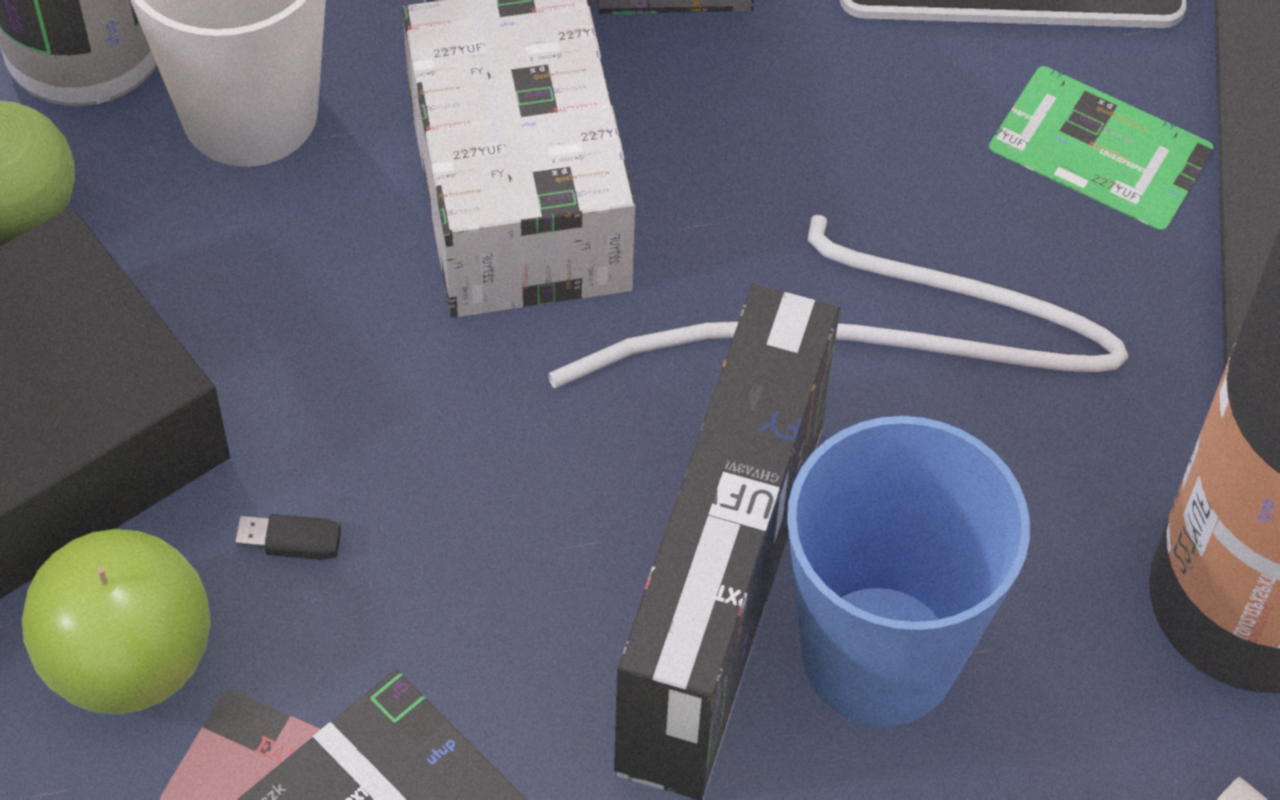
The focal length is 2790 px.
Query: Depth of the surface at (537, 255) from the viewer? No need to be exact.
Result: Its depth is about 1.15 m.
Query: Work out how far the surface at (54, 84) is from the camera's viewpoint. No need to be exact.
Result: 1.21 m, roughly.
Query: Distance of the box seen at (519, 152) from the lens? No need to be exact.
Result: That's 1.15 m.
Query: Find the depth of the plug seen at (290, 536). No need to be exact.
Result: It's roughly 1.11 m from the lens.
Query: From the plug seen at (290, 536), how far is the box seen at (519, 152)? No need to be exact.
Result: That's roughly 0.18 m.
